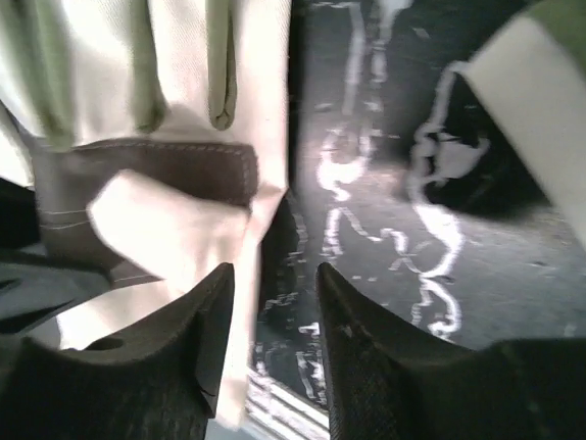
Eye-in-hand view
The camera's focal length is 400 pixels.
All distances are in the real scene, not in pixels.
the point at (x=276, y=194) / the point at (x=516, y=333) distance - 12 cm
farther from lens, the point at (x=485, y=161) or the point at (x=516, y=333) - The point at (x=516, y=333)
dist the point at (x=435, y=327) to the point at (x=371, y=347) - 12 cm
the point at (x=435, y=327) depth (from camera) - 18 cm
the point at (x=276, y=194) depth - 18 cm
3D distance between the point at (x=501, y=228) and the point at (x=204, y=208) - 12 cm
farther object (the point at (x=204, y=208) | the point at (x=371, y=347)) - The point at (x=204, y=208)
